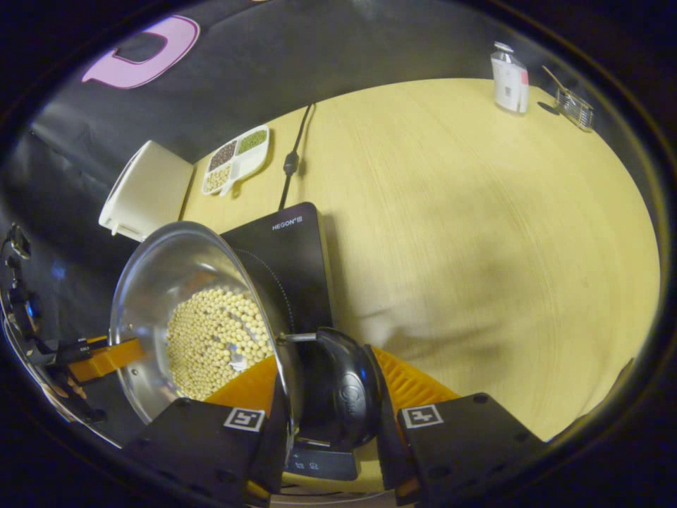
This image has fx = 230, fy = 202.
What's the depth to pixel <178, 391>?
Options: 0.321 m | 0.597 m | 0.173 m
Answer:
0.173 m
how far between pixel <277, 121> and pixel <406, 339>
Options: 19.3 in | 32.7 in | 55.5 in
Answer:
19.3 in
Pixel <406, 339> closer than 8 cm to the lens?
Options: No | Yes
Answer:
No
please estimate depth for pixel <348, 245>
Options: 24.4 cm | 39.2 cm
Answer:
24.4 cm
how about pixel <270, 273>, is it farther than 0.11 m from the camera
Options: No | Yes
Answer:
Yes
